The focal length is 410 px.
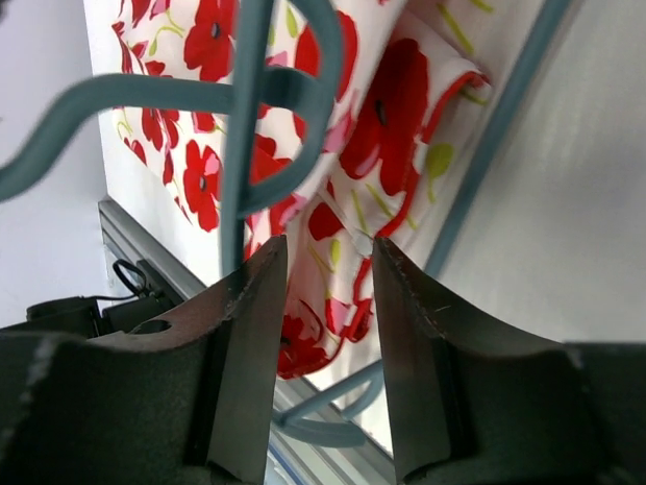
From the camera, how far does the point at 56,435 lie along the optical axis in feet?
0.123

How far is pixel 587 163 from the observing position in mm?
119

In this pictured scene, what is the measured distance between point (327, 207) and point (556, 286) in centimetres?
10.1

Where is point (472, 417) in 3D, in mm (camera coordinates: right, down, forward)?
(21, 25, 55)

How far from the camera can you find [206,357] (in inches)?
2.80

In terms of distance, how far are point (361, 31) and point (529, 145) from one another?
6.8 centimetres

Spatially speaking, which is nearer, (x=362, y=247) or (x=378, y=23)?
(x=378, y=23)

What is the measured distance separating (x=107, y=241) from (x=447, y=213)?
60.9 cm

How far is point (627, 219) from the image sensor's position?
11.3 cm

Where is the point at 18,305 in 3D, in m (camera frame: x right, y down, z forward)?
(-0.445, 0.091, 0.581)

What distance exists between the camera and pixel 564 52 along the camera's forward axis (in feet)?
0.398

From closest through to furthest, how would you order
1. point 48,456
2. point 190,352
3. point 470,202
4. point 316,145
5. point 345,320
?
point 48,456 → point 190,352 → point 316,145 → point 470,202 → point 345,320

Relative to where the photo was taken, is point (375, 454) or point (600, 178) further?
point (375, 454)

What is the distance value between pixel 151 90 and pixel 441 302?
0.078 metres

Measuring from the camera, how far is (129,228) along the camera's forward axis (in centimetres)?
54.0

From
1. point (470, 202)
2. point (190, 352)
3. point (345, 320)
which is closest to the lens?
point (190, 352)

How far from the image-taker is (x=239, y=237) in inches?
4.72

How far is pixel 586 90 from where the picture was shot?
4.64 inches

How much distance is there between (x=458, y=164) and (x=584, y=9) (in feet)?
0.196

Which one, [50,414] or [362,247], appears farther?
[362,247]

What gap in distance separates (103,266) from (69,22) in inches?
13.77

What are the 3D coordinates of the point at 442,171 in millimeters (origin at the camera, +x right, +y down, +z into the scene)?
(47, -28, 156)

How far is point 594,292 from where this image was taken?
0.121 metres
